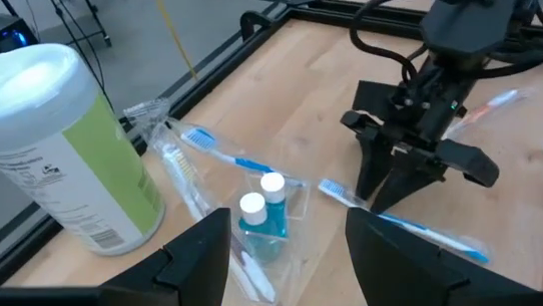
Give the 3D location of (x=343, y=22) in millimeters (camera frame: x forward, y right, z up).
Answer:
(659, 142, 260)

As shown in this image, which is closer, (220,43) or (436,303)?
(436,303)

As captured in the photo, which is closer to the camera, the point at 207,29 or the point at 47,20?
the point at 207,29

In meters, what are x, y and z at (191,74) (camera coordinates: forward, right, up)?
(2.196, -0.543, 0.530)

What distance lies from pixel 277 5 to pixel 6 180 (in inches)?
91.02

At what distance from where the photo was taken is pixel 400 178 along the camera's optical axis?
338 millimetres

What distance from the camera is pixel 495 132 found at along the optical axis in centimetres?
43.5

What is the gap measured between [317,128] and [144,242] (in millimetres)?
277

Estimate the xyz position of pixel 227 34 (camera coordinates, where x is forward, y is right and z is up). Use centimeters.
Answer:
(252.9, -34.1, 91.8)

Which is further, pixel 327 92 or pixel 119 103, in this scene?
pixel 119 103

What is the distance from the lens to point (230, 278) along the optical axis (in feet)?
1.111

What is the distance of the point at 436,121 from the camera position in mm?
315

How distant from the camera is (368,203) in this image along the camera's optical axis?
0.381 meters

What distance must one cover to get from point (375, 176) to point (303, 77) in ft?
0.822

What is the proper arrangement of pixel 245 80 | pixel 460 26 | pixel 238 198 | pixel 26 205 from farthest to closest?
pixel 26 205 → pixel 245 80 → pixel 238 198 → pixel 460 26

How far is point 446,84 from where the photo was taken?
31.3 centimetres

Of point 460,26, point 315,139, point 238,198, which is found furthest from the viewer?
point 315,139

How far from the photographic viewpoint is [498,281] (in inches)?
2.43

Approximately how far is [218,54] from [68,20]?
5.306 feet

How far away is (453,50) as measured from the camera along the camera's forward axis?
10.51 inches

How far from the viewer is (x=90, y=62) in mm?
2469

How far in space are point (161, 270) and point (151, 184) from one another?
330 mm

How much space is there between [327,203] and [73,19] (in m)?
3.113
